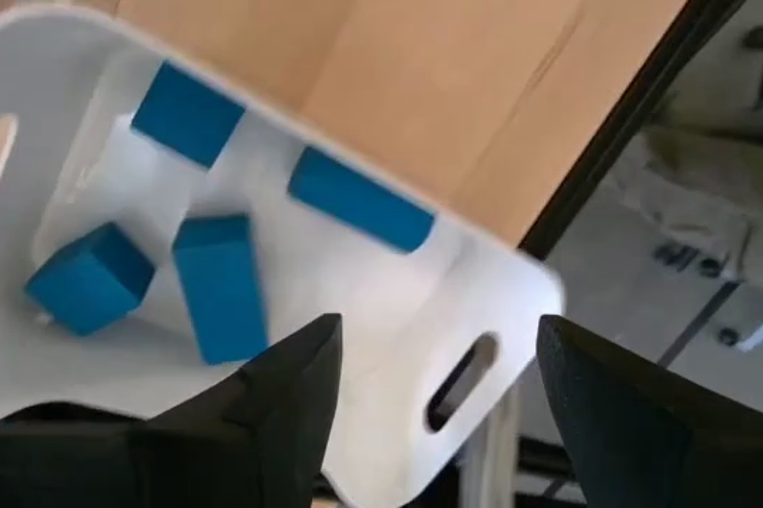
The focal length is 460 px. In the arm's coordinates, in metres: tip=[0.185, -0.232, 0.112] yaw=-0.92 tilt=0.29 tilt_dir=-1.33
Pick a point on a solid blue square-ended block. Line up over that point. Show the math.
Solid blue square-ended block: pixel (86, 287)
Where the gripper would land: (369, 205)
Error right in the image ≈ -0.113 m
Error up in the image ≈ -0.023 m
Image right, in the arm's axes = (cos(yaw), sin(yaw)) = (cos(-0.92), sin(-0.92)) = (0.606, -0.796)
Image up, in the arm's axes = (-sin(yaw), cos(yaw)) = (0.796, 0.606)
Move = error right × image right + error up × image up = -0.113 × (0.606, -0.796) + (-0.023) × (0.796, 0.606) = (-0.087, 0.076) m
Target = tip + move = (0.185, -0.232) + (-0.087, 0.076) = (0.098, -0.156) m
Distance to move = √((-0.087)² + 0.076²) = 0.116 m
Already lined up (within 0.02 m)? 0.116 ≥ 0.02, so no
